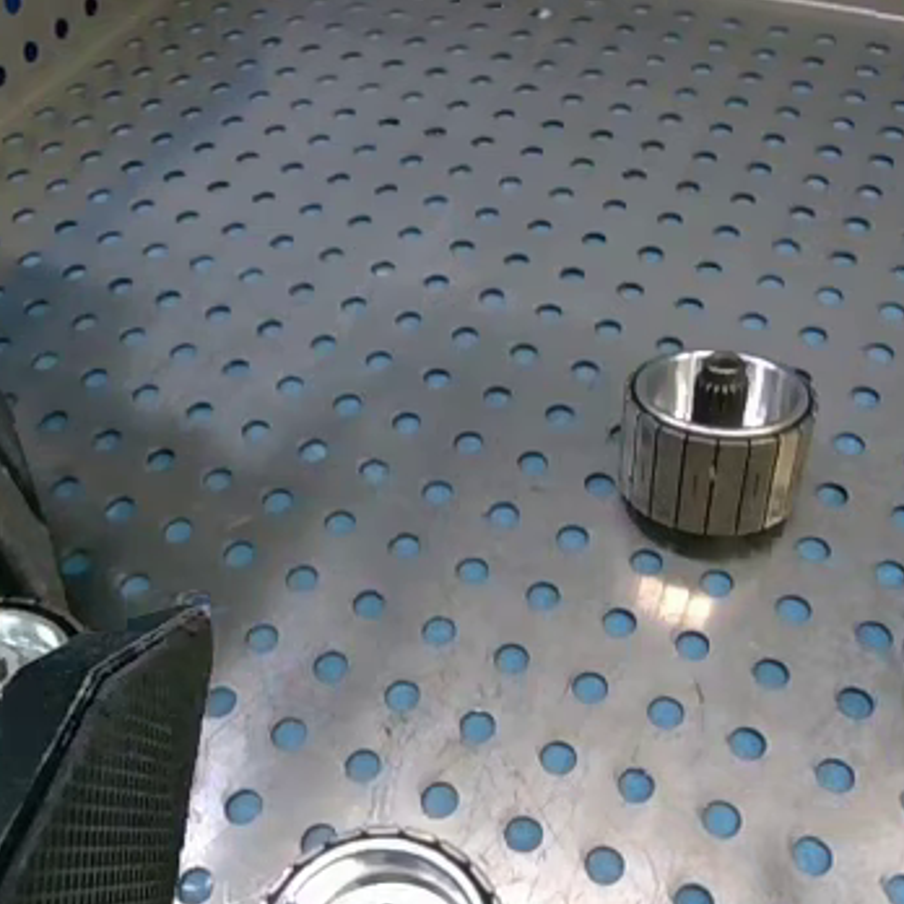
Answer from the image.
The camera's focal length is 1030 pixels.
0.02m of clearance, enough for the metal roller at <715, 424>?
no
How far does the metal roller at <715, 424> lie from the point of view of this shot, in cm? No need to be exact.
20cm
